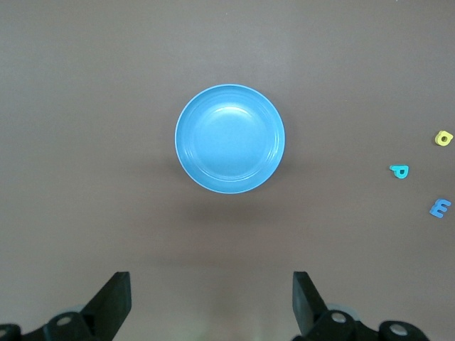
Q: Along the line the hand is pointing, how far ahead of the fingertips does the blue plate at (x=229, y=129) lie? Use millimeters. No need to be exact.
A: About 357 mm
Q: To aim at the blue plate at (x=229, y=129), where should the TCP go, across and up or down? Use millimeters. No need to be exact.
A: 10 mm to the right, then 113 mm up
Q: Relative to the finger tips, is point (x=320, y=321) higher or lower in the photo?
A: Lower
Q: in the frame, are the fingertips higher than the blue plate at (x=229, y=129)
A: No
